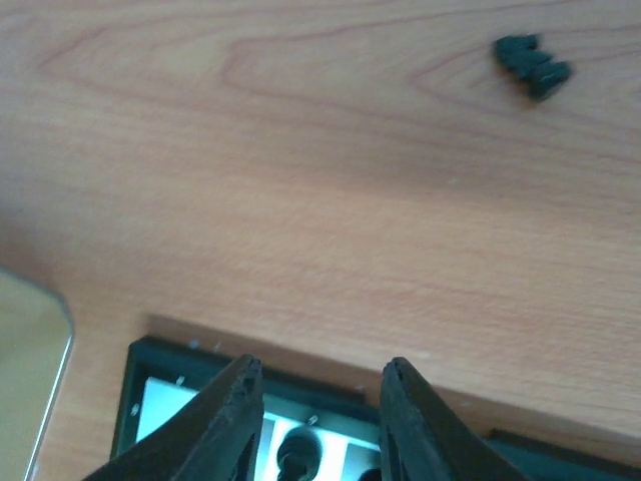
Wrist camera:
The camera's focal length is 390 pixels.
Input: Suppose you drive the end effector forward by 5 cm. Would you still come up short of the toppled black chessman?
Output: Yep
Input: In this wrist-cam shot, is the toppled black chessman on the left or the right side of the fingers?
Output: Right
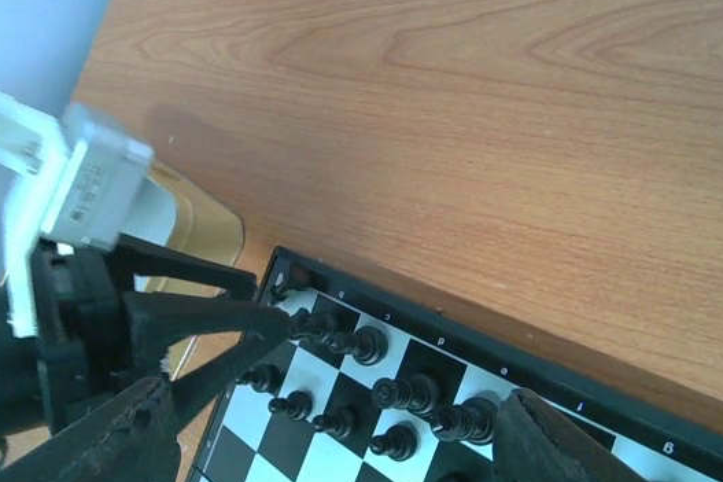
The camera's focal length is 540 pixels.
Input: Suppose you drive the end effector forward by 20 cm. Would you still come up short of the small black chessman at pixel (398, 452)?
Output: Nope
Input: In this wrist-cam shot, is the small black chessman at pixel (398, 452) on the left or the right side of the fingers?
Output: Right
